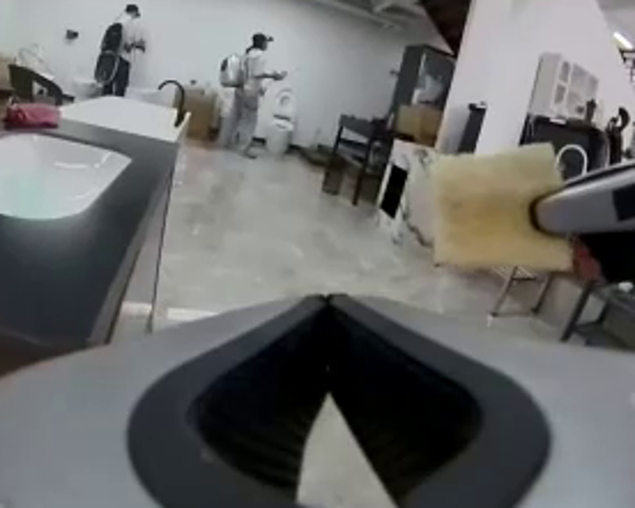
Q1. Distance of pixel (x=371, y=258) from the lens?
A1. 2.53 m

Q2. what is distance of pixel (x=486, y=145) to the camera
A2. 2.50 m

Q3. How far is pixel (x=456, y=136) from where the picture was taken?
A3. 3.23 m

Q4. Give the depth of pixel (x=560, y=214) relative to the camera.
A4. 0.19 m

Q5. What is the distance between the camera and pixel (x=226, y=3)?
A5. 3.91 m

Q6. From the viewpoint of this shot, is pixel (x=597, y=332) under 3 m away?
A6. yes

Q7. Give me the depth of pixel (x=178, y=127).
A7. 2.05 m

